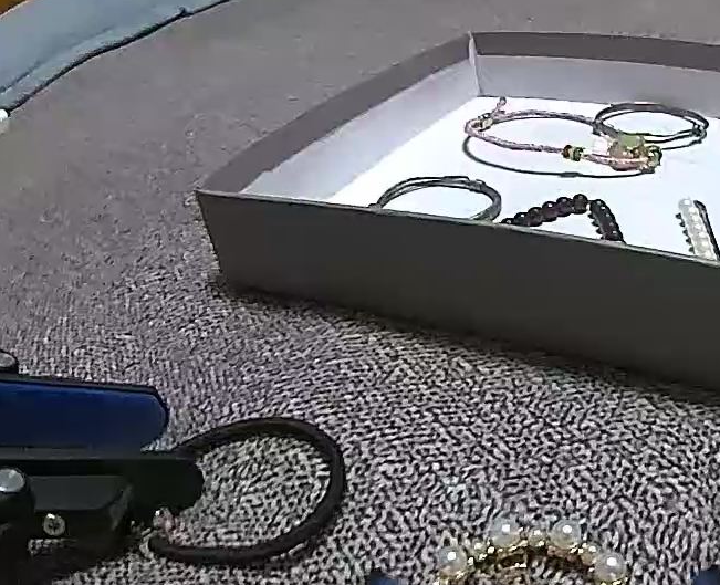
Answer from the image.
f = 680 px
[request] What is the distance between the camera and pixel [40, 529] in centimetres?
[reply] The camera is 12 cm from pixel [40, 529].
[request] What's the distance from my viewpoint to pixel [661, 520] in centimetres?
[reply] The depth is 11 cm.
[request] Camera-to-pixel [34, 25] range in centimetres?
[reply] I'd estimate 73 cm.
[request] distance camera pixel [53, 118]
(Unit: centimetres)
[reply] Somewhere near 54 cm.
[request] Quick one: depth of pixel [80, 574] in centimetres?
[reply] Looks like 14 cm.
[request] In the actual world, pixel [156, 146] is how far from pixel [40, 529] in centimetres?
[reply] About 30 cm apart.
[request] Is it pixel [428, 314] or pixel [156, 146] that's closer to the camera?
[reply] Pixel [428, 314] is in front.
